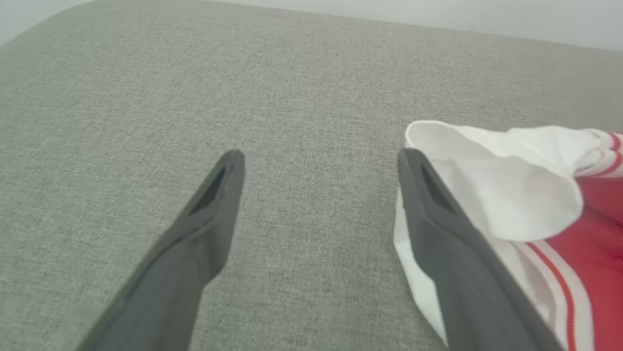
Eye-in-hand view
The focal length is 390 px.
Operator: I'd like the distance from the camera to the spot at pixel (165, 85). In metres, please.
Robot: 0.269
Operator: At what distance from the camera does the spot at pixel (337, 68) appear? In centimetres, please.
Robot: 28.7
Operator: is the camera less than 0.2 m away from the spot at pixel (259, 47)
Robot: No
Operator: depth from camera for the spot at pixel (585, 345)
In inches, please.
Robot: 5.5
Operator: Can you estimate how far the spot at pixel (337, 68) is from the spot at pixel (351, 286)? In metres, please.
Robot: 0.174
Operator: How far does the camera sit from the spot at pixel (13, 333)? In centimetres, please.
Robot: 16.1
